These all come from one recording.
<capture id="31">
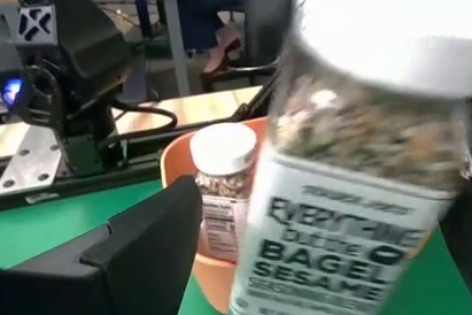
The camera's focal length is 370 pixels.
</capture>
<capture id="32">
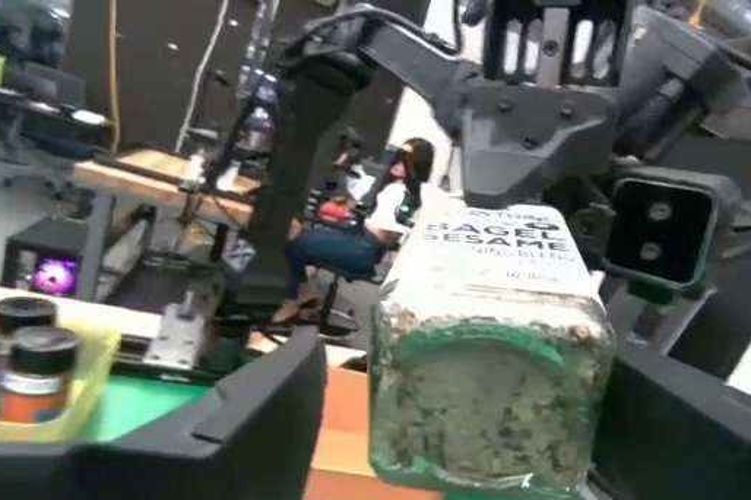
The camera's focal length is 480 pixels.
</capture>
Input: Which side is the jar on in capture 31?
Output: Right
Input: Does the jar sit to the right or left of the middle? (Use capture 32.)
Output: Left
